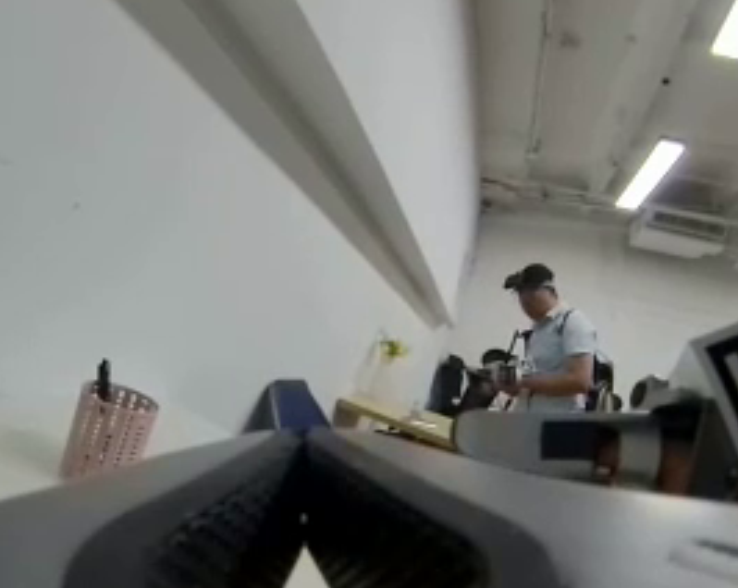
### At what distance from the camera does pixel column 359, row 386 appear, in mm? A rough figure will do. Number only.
2112

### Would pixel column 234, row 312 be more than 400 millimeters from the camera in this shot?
Yes

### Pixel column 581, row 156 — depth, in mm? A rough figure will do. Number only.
3820

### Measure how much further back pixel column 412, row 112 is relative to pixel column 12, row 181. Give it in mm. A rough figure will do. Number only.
947

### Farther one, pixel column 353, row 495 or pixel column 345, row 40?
pixel column 345, row 40

